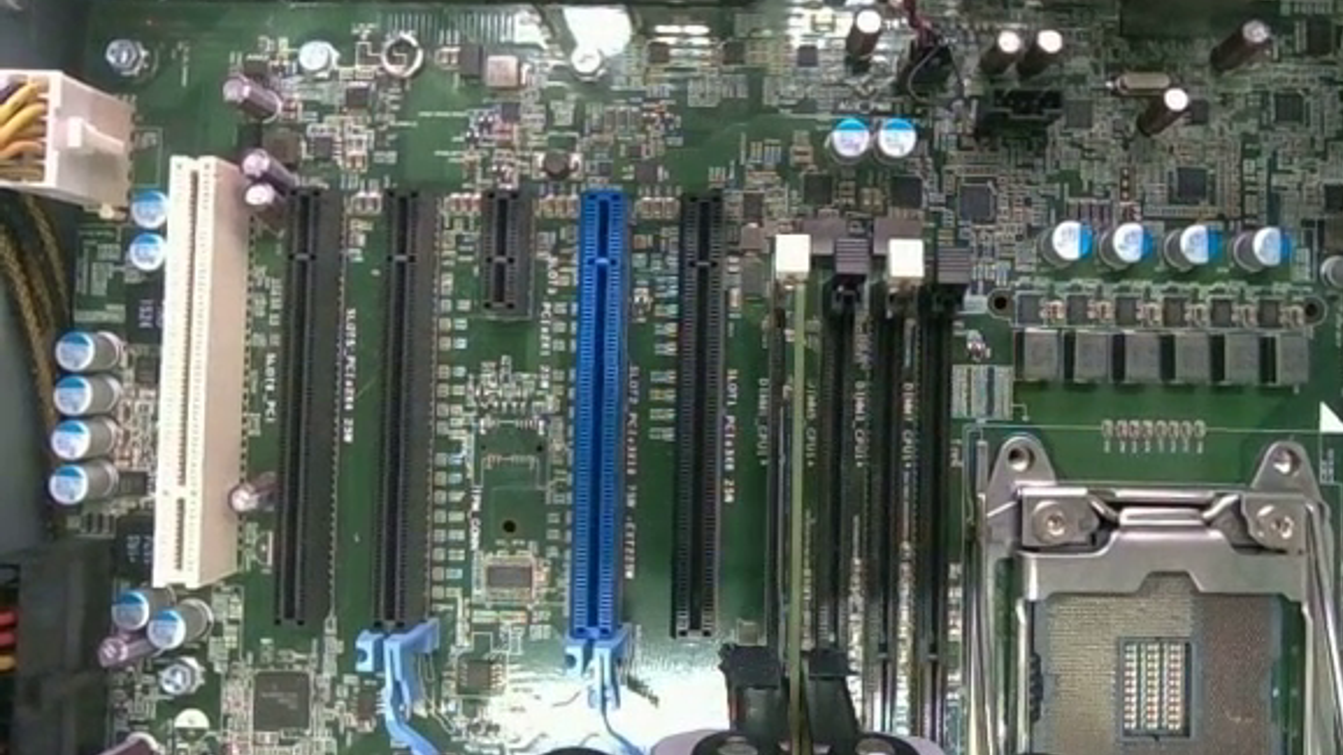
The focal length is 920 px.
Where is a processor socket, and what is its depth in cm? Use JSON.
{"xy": [1142, 653], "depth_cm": 18.8}
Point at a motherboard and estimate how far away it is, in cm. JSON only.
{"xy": [465, 73], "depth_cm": 19.6}
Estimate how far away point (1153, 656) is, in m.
0.188
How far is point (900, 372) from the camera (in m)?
0.191
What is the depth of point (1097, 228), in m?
0.194
